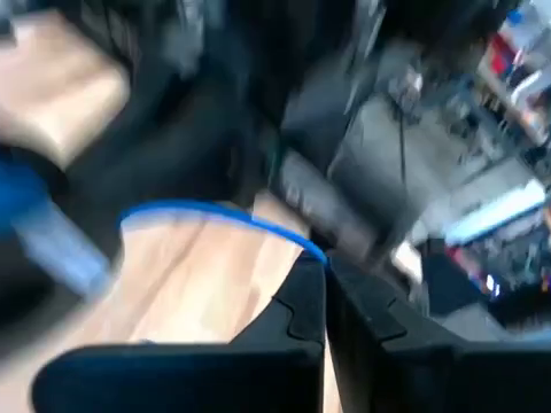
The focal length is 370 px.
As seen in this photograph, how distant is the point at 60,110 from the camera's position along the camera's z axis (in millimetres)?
405

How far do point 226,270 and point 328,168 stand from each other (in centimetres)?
32.4

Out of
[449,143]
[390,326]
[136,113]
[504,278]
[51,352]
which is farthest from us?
[449,143]

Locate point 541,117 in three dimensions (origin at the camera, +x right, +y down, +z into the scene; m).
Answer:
(2.720, -0.910, 3.677)

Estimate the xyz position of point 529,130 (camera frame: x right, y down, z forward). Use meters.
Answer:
(2.603, -0.781, 3.686)

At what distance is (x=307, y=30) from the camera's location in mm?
133

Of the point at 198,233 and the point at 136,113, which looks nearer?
the point at 136,113

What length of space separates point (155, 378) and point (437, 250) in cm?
217.9

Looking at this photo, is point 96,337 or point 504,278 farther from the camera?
point 504,278

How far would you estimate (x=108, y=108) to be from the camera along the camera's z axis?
0.448 metres

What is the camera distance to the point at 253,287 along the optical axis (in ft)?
1.480

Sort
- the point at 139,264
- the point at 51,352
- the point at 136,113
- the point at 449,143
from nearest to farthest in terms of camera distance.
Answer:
the point at 136,113, the point at 51,352, the point at 139,264, the point at 449,143

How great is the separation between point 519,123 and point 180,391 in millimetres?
4553

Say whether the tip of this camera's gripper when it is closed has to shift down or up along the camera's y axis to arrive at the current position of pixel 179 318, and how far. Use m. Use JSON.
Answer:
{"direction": "down", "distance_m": 0.093}

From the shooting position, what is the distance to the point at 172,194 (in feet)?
0.463

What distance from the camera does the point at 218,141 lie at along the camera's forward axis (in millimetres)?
135

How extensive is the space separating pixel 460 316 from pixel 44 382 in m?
2.949

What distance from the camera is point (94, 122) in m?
0.427

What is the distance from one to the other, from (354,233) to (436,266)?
6.969 feet

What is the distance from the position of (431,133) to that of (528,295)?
2091 mm

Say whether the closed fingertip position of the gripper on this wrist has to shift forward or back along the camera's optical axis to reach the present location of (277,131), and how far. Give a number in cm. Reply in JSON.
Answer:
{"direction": "forward", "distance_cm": 3.2}

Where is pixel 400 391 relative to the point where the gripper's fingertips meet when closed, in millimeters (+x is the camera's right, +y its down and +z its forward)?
(3, 7, -60)

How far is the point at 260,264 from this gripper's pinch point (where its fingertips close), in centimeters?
37.4

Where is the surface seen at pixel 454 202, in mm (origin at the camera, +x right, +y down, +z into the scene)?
(1756, -40, 3582)

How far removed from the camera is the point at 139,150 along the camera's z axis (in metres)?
0.132

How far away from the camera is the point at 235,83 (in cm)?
14.0
